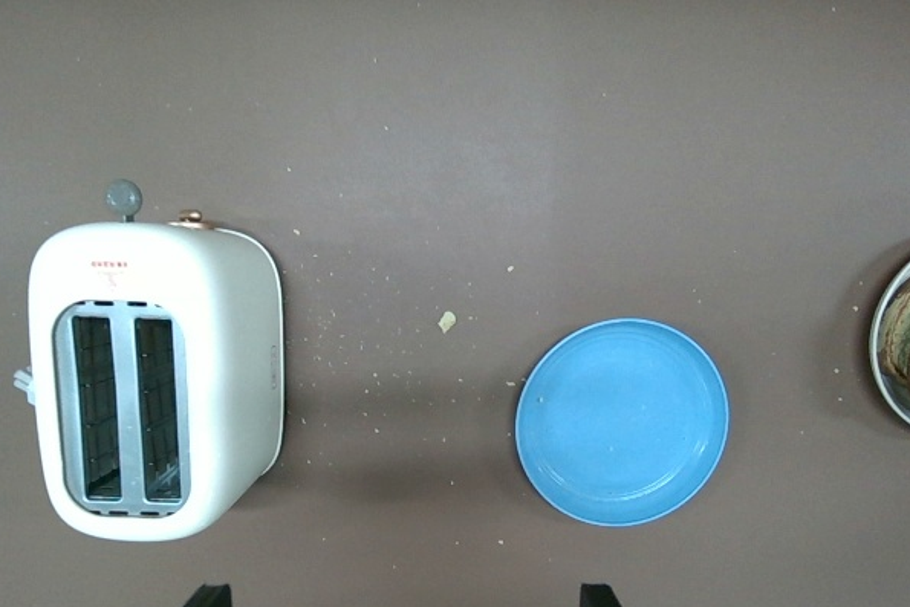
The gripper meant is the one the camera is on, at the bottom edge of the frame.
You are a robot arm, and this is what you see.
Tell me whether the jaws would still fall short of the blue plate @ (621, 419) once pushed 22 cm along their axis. Yes
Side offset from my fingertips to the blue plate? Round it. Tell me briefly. About 18 cm to the right, I think.
